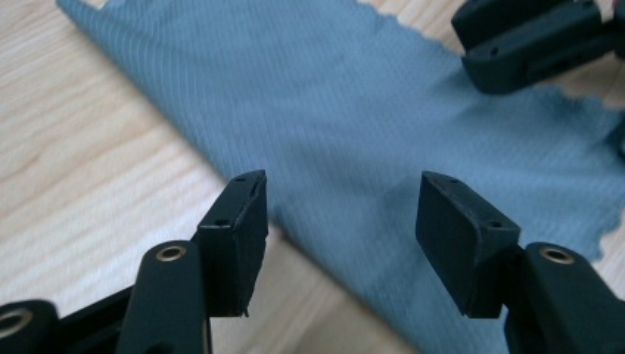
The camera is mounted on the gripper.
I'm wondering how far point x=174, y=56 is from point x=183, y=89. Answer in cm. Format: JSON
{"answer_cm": 2.3}

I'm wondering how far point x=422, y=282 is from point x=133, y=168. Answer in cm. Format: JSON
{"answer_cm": 11.5}

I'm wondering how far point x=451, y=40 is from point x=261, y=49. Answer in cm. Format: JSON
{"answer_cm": 9.5}

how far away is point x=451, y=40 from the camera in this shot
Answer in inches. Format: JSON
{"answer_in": 6.3}

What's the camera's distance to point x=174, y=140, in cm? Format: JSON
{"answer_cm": 13.4}

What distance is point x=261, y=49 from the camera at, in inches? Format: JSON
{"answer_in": 6.2}

